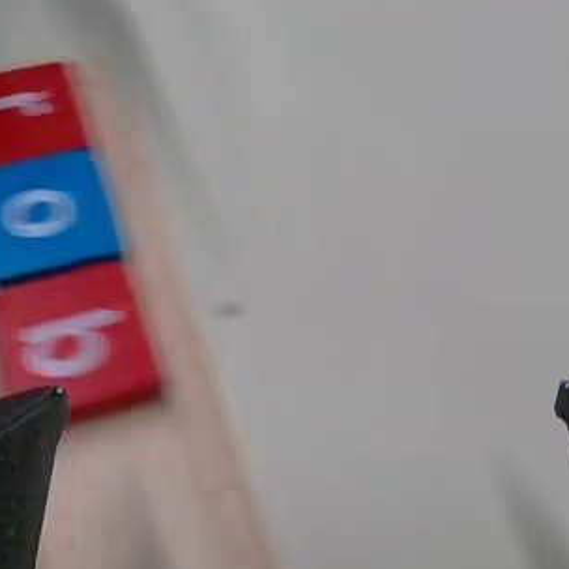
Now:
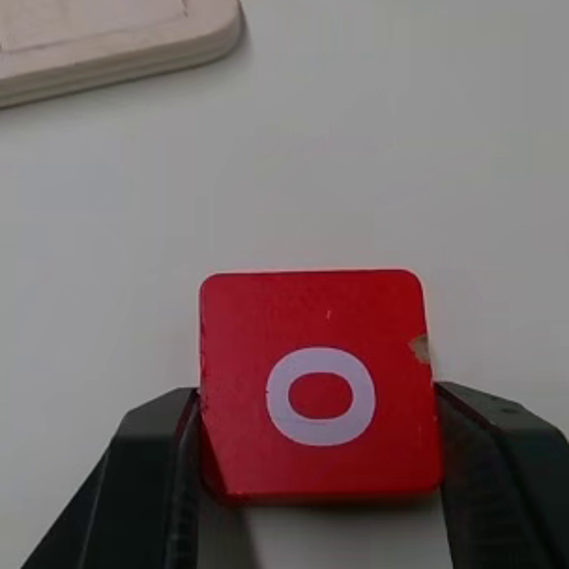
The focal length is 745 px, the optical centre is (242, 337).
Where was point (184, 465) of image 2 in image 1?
on the gripper
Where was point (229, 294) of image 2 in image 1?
moved
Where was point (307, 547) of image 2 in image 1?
out of view
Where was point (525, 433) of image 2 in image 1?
on the gripper
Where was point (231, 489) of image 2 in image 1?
on the gripper
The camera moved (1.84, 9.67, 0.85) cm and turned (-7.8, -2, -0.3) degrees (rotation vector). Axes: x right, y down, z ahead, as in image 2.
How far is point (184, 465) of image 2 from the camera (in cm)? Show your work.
Match in image 1: it moves with the camera, so can't triangulate
Depth by eye: about 8.0 cm
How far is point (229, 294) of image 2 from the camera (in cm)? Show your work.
Match in image 1: it moved, so can't triangulate
Depth by eye: about 9.9 cm
